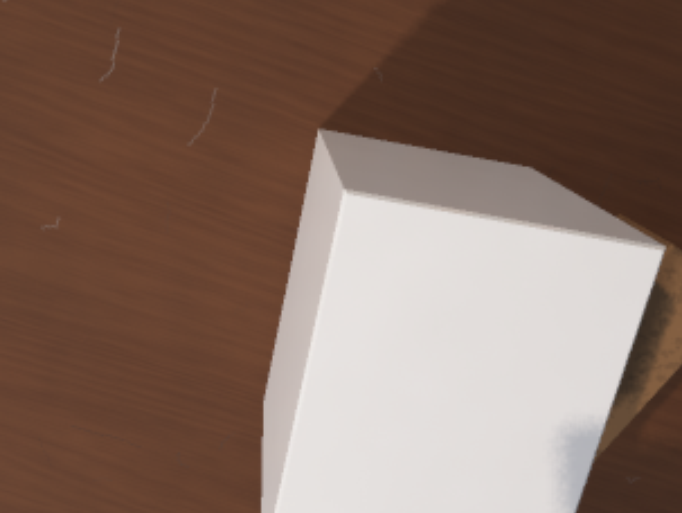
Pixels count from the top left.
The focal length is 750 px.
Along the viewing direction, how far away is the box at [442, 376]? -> around 17.7 cm
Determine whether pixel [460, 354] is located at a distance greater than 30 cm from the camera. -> no
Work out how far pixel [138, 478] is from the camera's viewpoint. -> around 28.3 cm
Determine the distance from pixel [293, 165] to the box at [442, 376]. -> around 10.2 cm
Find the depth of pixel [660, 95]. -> around 25.5 cm
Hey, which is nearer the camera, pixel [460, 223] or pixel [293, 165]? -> pixel [460, 223]
